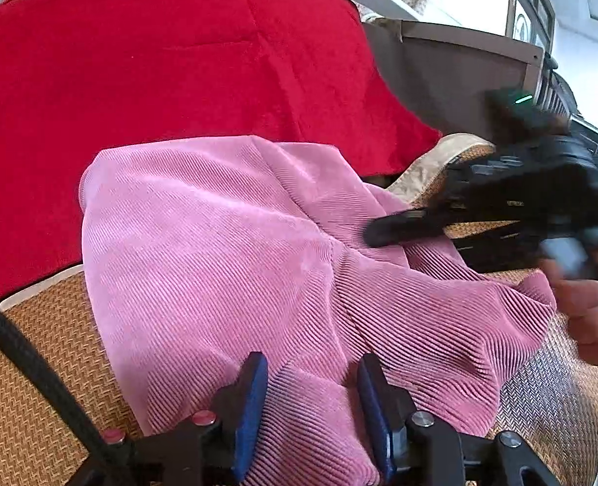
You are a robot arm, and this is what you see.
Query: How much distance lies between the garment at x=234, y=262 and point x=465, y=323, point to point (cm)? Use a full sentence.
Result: From the garment at x=234, y=262 to point x=465, y=323 it is 11.0 centimetres.
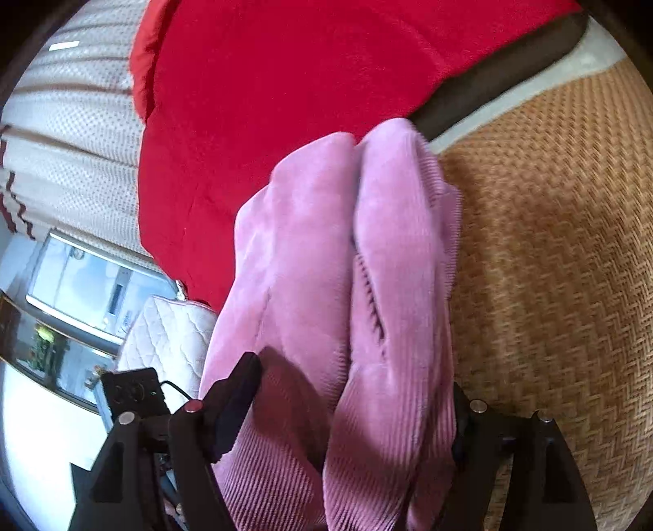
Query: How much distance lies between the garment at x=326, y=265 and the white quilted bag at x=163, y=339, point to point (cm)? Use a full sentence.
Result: From the garment at x=326, y=265 to the white quilted bag at x=163, y=339 it is 108.0 centimetres.
